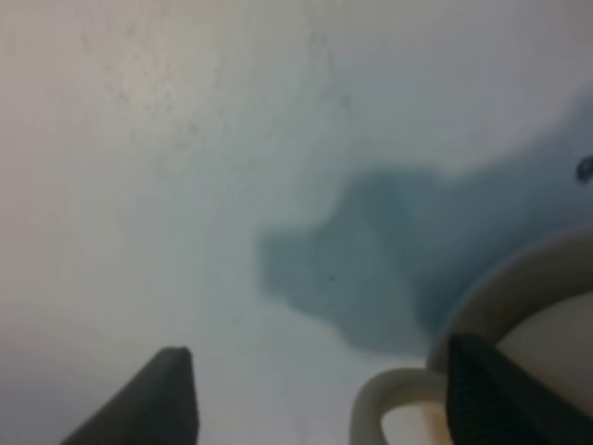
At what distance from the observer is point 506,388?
0.304ft

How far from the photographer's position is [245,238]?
15.9 cm

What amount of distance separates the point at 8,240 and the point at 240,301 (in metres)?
0.069

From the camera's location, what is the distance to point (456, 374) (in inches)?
4.53

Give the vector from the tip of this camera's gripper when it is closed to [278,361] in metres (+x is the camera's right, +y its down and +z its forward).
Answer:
(-0.009, 0.012, 0.052)

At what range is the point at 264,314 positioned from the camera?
0.547ft

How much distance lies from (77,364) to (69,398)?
0.013 metres

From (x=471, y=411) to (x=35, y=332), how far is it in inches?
5.25

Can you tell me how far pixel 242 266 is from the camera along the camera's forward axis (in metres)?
0.162

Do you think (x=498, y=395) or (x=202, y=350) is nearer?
(x=498, y=395)

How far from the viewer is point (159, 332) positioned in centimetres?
17.3

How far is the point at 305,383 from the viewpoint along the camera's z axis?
17.3 centimetres

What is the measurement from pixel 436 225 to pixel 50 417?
0.139 metres

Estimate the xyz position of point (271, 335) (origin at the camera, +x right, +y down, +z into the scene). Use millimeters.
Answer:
(-8, 33, 169)

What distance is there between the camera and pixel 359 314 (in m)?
0.164

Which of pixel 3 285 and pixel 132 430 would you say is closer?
pixel 132 430

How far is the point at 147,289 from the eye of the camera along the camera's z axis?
0.168 m

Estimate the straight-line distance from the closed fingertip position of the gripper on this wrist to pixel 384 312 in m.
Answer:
0.048

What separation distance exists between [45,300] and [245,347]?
0.203 ft

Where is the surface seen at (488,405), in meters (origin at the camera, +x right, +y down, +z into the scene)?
(0.033, 0.031, 0.098)

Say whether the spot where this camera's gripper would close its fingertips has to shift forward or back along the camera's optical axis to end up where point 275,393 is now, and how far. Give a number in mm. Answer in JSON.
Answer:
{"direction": "forward", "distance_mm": 55}

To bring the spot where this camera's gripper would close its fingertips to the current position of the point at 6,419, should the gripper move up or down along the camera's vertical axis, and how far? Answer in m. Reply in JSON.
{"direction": "down", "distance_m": 0.035}

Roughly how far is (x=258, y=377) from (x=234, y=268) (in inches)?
1.46

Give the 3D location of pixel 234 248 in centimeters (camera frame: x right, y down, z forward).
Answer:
(-1.8, 0.7, 16.0)
